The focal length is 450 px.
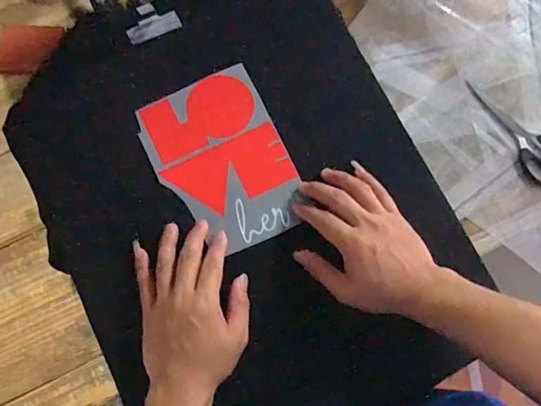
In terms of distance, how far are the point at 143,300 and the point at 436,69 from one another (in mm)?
531

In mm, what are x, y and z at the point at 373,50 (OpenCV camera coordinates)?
(152, -224, 691)

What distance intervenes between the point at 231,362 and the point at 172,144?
244mm

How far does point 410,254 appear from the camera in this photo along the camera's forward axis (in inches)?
17.13

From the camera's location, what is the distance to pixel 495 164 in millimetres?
661

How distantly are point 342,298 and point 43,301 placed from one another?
41.0cm

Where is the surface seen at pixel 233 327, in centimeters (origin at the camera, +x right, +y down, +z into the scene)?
(-3.6, 12.0, 42.8)

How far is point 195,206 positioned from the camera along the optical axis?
0.49 meters

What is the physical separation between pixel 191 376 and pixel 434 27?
598 millimetres

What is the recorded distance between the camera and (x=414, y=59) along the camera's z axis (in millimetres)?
687

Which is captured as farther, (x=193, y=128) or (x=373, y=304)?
(x=193, y=128)

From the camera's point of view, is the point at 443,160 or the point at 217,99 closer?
the point at 217,99

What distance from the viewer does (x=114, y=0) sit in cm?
60.9

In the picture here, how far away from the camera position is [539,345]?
35.8 centimetres

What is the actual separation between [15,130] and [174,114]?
18.3cm

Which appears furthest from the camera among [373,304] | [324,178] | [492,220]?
[492,220]

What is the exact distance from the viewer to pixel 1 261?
59.9 centimetres

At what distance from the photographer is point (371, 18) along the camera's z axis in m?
0.70

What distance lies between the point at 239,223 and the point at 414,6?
0.45 metres

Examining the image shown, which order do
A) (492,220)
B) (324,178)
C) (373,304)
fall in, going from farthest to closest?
(492,220) > (324,178) > (373,304)

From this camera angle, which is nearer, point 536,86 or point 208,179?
point 208,179

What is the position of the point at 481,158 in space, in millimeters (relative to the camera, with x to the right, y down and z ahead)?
(300, -63, 664)

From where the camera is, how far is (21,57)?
67.8 cm
